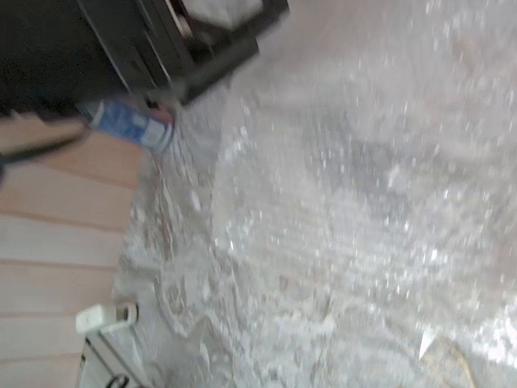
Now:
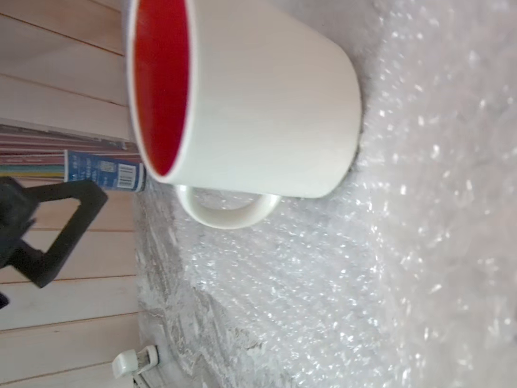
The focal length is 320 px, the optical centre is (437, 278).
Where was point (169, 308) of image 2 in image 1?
[170, 269]
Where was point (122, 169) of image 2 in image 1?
[152, 125]
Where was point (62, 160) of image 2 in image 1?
[99, 104]
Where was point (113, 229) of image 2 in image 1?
[112, 180]
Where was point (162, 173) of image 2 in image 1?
moved
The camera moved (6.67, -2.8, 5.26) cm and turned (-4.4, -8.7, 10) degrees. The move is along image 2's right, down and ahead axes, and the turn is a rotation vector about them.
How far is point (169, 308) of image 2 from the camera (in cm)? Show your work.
Match in image 1: (170, 269)
Lens distortion: small
Without the rotation = (170, 269) rotated by (4.4, 8.7, -10) degrees = (244, 284)
Parallax in x = 244 - 169 = 75 px
Pixels from centre = 244 - 437 = -193 px
Depth = (focal length × move right - pixels from centre × move ahead) / parallax = (320 × 6.67 - (-193) × 5.26) / 75 = (2134.4 - (-1015.18)) / 75 = 3149.58 / 75 = 42.0 cm
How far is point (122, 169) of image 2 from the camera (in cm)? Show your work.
Match in image 1: (152, 125)
Lens distortion: small, but non-square pixels can throw off triangulation
Depth by eye ≈ 41.4 cm
